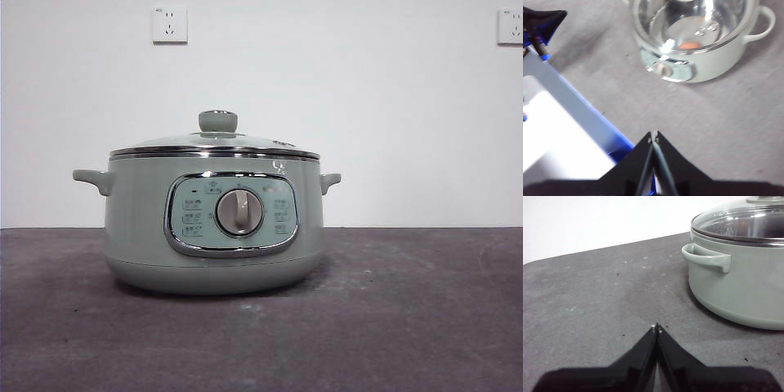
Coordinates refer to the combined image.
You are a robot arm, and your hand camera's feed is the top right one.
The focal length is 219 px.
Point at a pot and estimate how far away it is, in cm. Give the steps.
Position in the image: (713, 68)
Edges: (635, 30), (771, 30)
Apparent size = 771 − 635 = 136 px
Real size ≈ 24.2 cm
Depth = focal length × real size ÷ apparent size = 219 × 24.2 ÷ 136 = 39.0 cm
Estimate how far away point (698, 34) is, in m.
0.515
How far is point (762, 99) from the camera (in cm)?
46.0
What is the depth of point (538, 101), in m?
0.552
